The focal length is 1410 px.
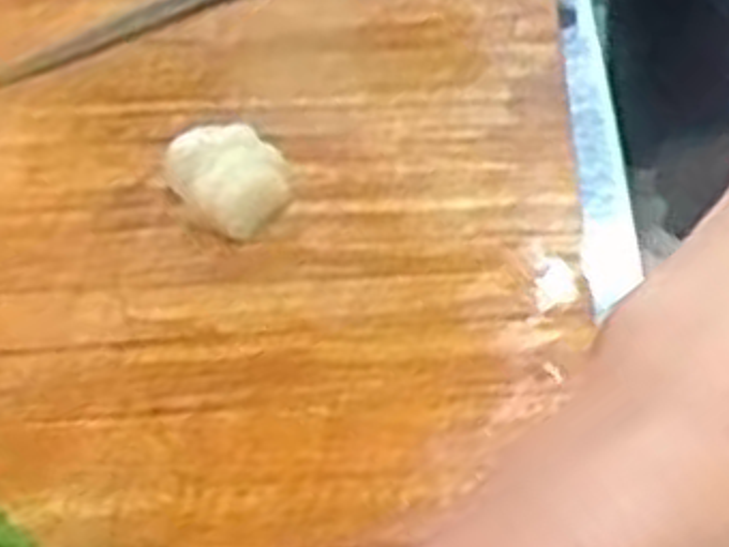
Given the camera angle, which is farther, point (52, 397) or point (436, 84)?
point (436, 84)

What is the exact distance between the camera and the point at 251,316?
50.7cm

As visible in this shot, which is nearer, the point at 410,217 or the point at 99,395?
the point at 99,395

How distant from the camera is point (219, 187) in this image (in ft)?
1.847

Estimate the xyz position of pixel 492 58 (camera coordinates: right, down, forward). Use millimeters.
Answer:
(58, -97, 647)

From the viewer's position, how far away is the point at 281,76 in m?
0.647

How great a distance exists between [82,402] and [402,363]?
4.05 inches

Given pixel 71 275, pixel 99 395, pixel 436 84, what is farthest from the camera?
pixel 436 84

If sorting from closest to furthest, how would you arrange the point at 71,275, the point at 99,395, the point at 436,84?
the point at 99,395 < the point at 71,275 < the point at 436,84

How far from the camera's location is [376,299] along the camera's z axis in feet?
1.666

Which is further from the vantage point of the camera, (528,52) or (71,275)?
(528,52)

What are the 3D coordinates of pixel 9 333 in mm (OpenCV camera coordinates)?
(-119, 22, 513)

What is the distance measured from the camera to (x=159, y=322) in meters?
0.510

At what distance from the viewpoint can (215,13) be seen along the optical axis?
27.48 inches

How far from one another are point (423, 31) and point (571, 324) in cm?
23.5

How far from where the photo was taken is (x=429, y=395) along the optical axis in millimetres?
459

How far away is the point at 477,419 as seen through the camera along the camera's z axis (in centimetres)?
44.3

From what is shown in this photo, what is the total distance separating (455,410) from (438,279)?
7.6 centimetres

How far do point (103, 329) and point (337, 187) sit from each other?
0.365ft

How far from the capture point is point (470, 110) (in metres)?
0.613

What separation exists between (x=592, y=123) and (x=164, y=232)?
0.231 m

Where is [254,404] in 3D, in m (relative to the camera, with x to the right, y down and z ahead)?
(-0.035, 0.043, 0.467)

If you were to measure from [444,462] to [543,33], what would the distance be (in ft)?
0.973
